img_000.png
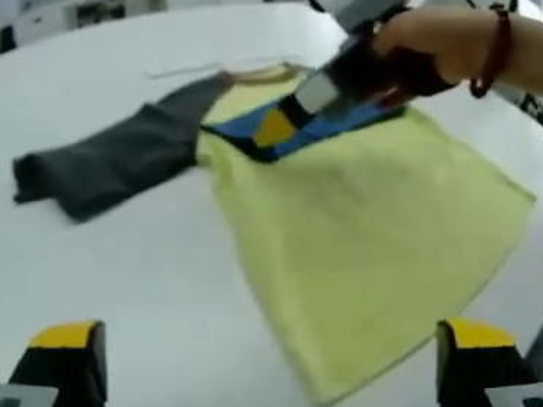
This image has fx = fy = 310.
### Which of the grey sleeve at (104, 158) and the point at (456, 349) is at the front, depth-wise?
That's the point at (456, 349).

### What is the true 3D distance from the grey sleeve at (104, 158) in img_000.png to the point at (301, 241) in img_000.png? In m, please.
I'd say 0.203 metres.

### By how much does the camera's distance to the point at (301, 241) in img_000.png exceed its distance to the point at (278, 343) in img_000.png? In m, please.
The gap is 0.058 metres.

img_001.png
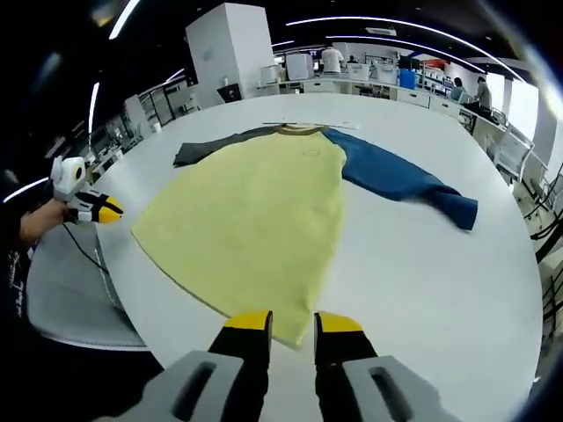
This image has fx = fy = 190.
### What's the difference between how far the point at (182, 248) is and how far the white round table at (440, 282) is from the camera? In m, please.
Looks like 0.075 metres.

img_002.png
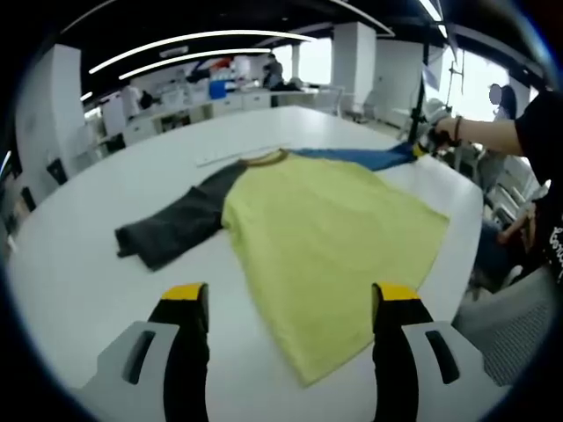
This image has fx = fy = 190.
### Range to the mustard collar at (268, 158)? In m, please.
It's roughly 0.435 metres from the lens.

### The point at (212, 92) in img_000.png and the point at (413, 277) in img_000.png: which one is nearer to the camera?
The point at (413, 277) in img_000.png sits closer.

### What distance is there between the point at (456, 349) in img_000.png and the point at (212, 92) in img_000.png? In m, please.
About 0.392 metres apart.

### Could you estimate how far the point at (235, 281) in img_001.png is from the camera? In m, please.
The depth is 0.173 metres.

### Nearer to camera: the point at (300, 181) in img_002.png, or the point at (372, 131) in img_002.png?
The point at (300, 181) in img_002.png is closer.

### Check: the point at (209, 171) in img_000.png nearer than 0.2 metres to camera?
No

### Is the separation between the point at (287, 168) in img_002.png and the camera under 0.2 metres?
No

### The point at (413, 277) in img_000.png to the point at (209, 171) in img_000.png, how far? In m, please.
Just about 0.200 metres.

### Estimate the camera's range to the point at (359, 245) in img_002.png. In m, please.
Maybe 0.238 metres.

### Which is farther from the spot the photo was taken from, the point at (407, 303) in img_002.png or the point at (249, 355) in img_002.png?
It's the point at (249, 355) in img_002.png.

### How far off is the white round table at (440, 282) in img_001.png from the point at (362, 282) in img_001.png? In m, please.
It comes to 0.088 metres.

